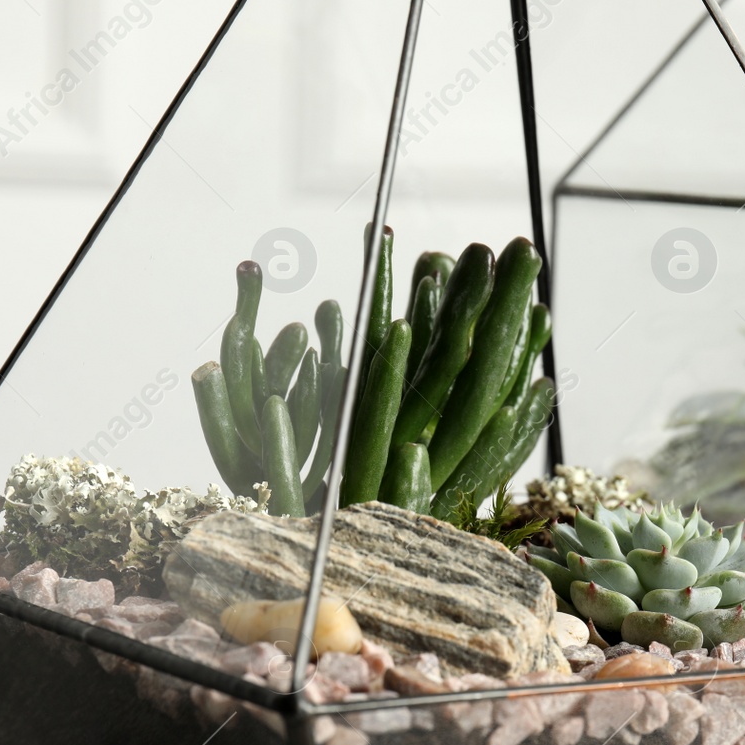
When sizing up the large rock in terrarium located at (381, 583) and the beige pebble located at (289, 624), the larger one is the large rock in terrarium.
